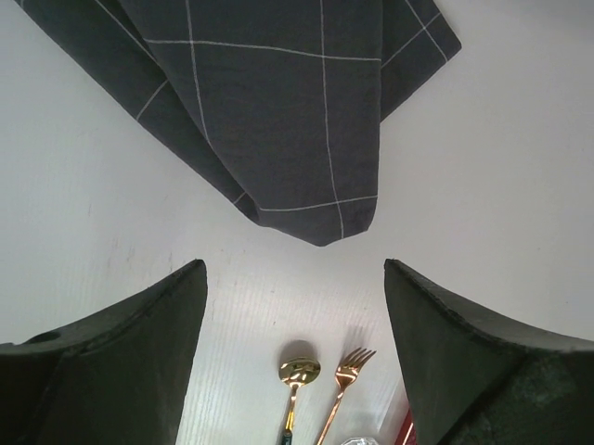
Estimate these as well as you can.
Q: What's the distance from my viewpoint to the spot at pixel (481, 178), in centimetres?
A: approximately 32 centimetres
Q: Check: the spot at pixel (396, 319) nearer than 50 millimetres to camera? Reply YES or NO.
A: NO
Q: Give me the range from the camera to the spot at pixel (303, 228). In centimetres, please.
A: approximately 25 centimetres
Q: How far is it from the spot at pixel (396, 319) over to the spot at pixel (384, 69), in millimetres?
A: approximately 210 millimetres
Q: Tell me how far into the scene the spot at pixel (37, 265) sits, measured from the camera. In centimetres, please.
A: approximately 28 centimetres
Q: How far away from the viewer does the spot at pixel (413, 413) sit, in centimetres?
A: approximately 11 centimetres
